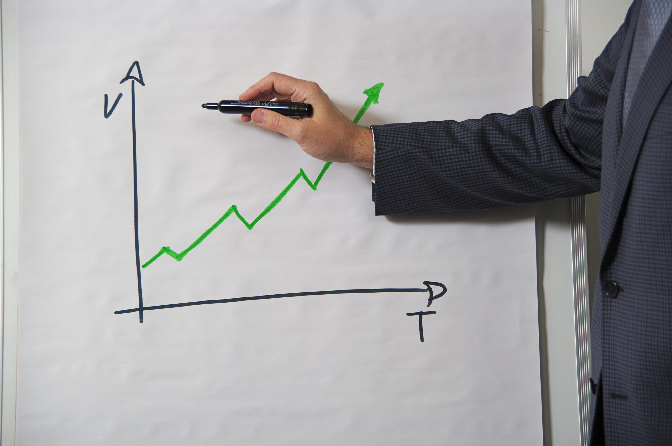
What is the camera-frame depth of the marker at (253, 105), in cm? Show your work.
Opposite edges: (201, 105), (313, 111)
True size across the view ~ 13.7 cm
Size in the image = sqrt((313 - 201)**2 + (111 - 105)**2) = 112 px
Focal length ~ 3060 px
Depth = focal length * true size / size in the image = 3060 * 13.7 / 112 = 374.3 cm
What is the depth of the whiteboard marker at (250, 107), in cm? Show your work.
Opposite edges: (201, 105), (312, 110)
True size across the view ~ 13.5 cm
Size in the image = sqrt((312 - 201)**2 + (110 - 105)**2) = 111 px
Depth = focal length * true size / size in the image = 3060 * 13.5 / 111 = 372.2 cm
